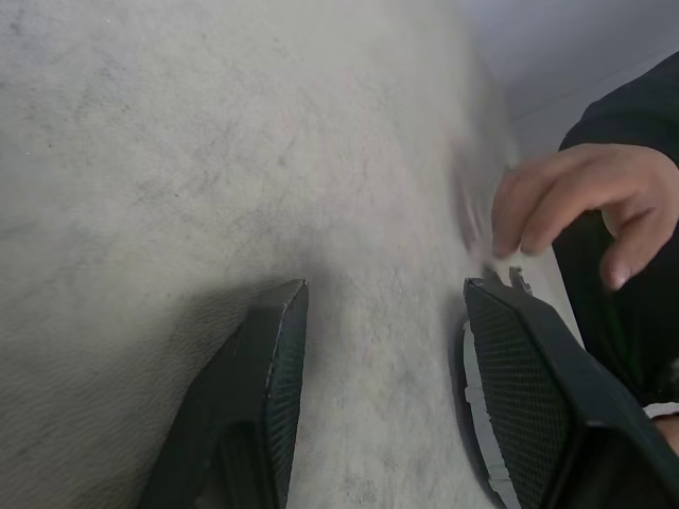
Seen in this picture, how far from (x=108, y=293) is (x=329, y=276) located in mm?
65

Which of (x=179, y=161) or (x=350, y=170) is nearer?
(x=179, y=161)

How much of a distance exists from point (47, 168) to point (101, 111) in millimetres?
18

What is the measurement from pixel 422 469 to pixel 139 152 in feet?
0.40

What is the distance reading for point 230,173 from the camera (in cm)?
10.7

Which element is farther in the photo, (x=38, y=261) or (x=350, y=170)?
(x=350, y=170)

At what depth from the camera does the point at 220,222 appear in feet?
0.32

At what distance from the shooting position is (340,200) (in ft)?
0.48

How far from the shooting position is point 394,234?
17.3 cm

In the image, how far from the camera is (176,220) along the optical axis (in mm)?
89

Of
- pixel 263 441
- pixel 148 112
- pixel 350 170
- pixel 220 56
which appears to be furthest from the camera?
pixel 350 170

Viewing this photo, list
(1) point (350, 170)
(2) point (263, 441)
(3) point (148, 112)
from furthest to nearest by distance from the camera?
(1) point (350, 170)
(3) point (148, 112)
(2) point (263, 441)

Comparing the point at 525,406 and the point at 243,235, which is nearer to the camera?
the point at 525,406

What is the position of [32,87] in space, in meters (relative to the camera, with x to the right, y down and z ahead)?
(-0.054, -0.030, 0.073)

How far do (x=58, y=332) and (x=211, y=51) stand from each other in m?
0.09

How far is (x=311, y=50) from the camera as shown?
165 millimetres

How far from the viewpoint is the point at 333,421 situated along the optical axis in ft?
0.35

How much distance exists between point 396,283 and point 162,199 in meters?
0.10

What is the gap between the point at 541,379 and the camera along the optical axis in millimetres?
64

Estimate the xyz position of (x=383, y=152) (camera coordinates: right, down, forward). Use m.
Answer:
(0.020, -0.048, 0.192)

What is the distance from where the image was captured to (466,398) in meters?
0.17

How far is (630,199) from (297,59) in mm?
182

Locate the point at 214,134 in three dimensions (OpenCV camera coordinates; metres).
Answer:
(-0.032, -0.031, 0.106)
